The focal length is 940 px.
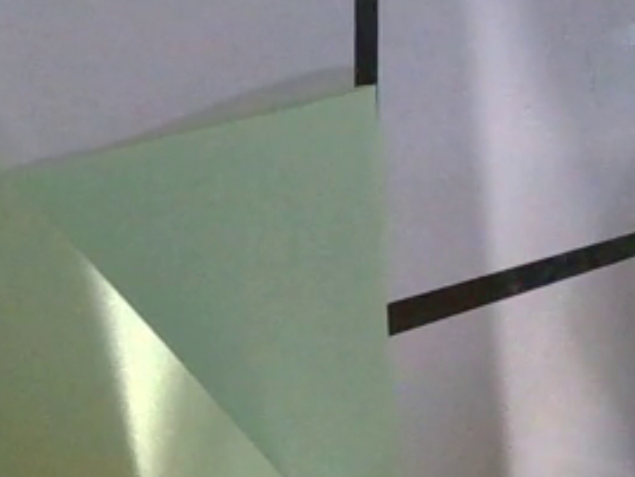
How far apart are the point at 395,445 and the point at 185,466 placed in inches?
1.43

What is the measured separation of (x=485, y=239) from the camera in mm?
125

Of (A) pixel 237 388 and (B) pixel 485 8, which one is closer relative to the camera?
(A) pixel 237 388

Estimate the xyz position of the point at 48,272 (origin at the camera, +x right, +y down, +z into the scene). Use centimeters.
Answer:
(-2.1, 0.3, 7.3)

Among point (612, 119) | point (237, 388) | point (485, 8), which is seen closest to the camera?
point (237, 388)

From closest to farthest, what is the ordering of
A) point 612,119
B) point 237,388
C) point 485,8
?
1. point 237,388
2. point 485,8
3. point 612,119

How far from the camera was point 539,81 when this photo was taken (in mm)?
131

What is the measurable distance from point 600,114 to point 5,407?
0.341 feet

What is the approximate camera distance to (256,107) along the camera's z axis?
0.299 feet

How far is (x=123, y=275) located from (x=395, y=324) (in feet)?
0.136

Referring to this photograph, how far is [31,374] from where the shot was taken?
0.072 metres

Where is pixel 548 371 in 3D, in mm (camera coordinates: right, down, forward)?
(34, 20, 143)

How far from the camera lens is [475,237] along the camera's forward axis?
0.124 metres

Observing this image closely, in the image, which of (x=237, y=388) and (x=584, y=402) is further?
(x=584, y=402)

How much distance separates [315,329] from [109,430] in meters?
0.030

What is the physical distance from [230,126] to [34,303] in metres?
0.027

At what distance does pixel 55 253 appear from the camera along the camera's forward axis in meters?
0.073

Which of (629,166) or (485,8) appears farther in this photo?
(629,166)

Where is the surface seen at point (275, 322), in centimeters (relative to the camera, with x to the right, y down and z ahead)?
(-0.4, 0.9, 9.6)

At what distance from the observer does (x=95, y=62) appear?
3.02 inches

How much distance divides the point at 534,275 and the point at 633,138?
3.3 cm

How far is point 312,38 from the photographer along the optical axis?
0.317 ft

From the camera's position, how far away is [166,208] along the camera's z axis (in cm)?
8.4
